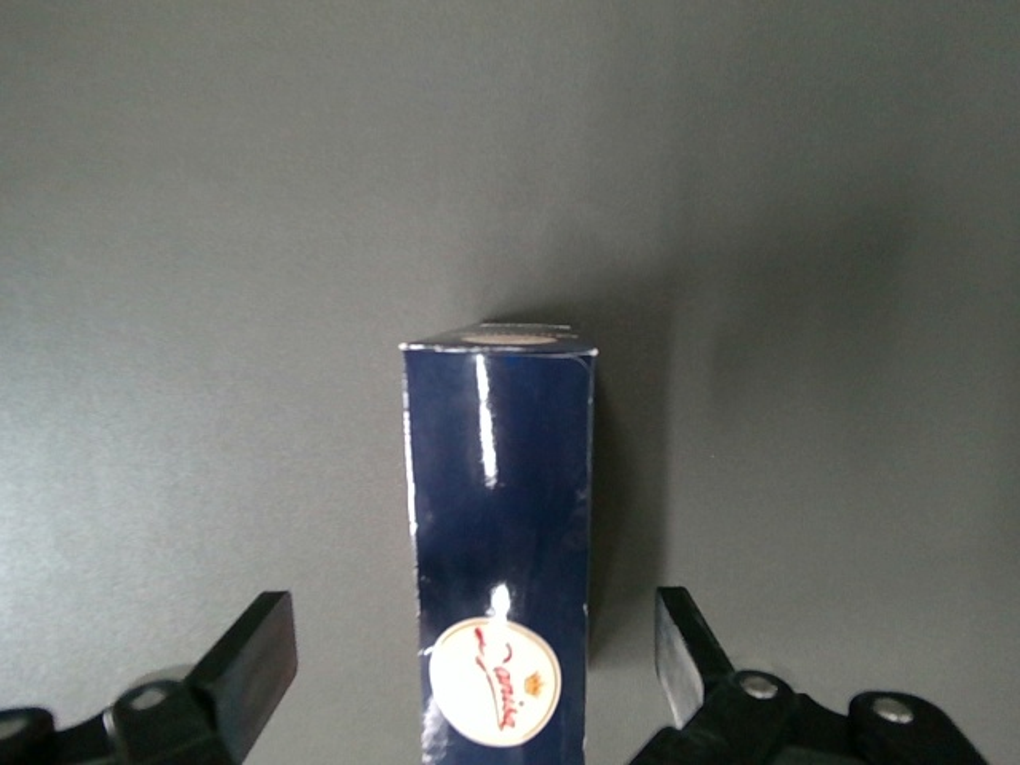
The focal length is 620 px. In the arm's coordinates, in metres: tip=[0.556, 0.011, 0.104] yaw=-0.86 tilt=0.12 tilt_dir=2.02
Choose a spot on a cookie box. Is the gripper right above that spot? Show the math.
Cookie box: at (506, 544)
Where the gripper would land: (468, 588)
Error right in the image ≈ 0.014 m
Error up in the image ≈ 0.025 m
Image right, in the arm's axes = (cos(yaw), sin(yaw)) = (cos(-0.86), sin(-0.86)) = (0.652, -0.758)
Image up, in the arm's axes = (-sin(yaw), cos(yaw)) = (0.758, 0.652)
Move = error right · image right + error up · image up = 0.014 · (0.652, -0.758) + 0.025 · (0.758, 0.652) = (0.028, 0.006) m
Goal = tip + move = (0.556, 0.011) + (0.028, 0.006) = (0.584, 0.017) m
Length of the move = √(0.028² + 0.006²) = 0.029 m
Lined up (within 0.02 m)? 0.029 ≥ 0.02, so no
